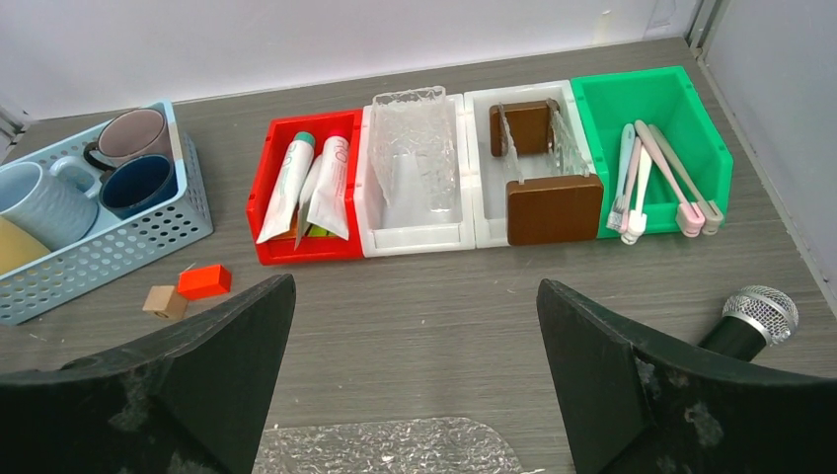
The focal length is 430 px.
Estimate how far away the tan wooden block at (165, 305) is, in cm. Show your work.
Real size ≈ 3.9 cm
Endpoints: (161, 318), (172, 286)
Size in pixels = √((172 - 161)² + (318 - 286)²) = 34 px
Distance = focal length · real size / size in pixels = 430 · 3.9 / 34 = 49.3 cm
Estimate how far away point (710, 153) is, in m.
0.410
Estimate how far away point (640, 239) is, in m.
0.450
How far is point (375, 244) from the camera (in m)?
0.455
